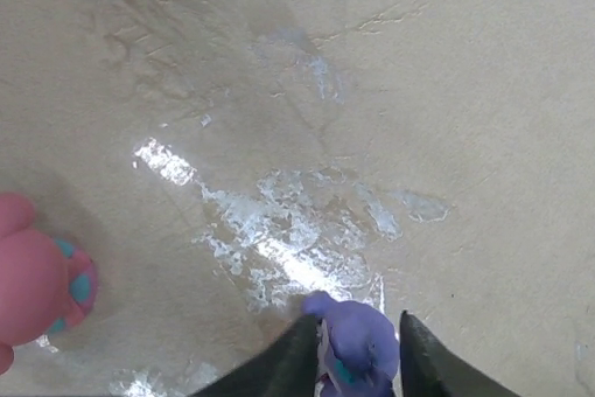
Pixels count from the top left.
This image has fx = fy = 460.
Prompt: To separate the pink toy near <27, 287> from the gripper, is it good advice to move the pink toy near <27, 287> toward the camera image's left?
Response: Yes

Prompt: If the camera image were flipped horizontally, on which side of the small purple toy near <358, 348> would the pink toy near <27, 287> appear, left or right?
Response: Right

